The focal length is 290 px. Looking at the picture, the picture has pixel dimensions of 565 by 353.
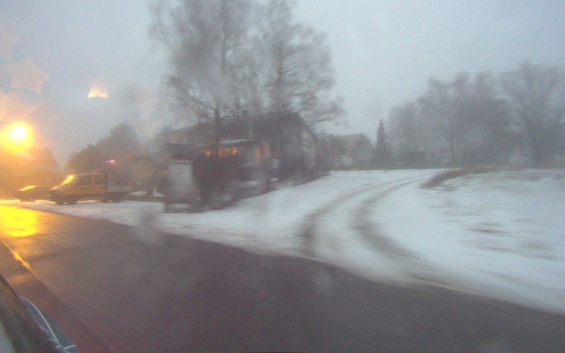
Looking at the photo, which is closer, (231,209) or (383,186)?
(231,209)

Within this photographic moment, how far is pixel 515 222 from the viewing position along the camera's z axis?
7.59m

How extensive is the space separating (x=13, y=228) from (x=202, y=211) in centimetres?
651

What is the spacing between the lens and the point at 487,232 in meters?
6.69

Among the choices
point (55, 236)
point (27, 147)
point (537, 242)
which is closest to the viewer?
point (27, 147)

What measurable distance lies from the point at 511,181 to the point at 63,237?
23.9 meters

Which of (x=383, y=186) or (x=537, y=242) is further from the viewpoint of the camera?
(x=383, y=186)

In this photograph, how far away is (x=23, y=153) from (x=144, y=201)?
2342 centimetres

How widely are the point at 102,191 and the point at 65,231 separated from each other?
15051 millimetres

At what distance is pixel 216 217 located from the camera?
1097 cm

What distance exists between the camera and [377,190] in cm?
1906

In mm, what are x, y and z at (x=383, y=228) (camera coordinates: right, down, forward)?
(3002, 1481, 8385)

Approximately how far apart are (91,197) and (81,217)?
33.0 ft

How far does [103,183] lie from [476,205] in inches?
955

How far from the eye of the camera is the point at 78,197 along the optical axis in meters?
21.4

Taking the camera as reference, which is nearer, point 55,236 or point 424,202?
point 55,236

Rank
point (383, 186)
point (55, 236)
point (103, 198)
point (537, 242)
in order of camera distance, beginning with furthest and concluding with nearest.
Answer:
point (103, 198) → point (383, 186) → point (55, 236) → point (537, 242)

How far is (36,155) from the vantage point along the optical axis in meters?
2.08

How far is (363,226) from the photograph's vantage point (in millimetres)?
8629

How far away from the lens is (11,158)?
2080mm

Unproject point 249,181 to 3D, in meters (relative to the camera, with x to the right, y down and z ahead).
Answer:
(-1.48, 0.28, 15.38)

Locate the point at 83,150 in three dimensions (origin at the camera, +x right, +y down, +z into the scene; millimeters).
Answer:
(-28578, -3605, 43012)

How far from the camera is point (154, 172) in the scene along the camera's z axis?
24654 mm
